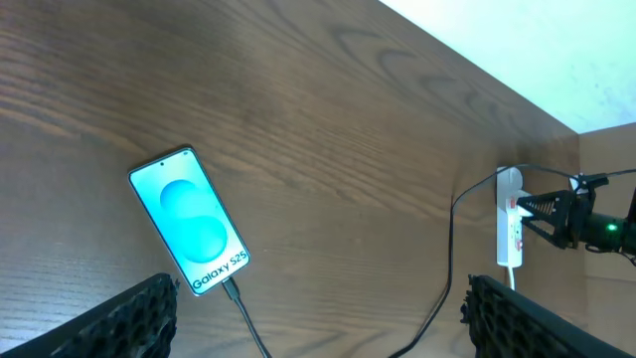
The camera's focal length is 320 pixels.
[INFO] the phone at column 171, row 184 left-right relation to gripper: left
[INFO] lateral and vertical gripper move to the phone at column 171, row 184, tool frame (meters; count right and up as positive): [-0.154, -0.078]
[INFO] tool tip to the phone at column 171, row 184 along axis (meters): 0.225
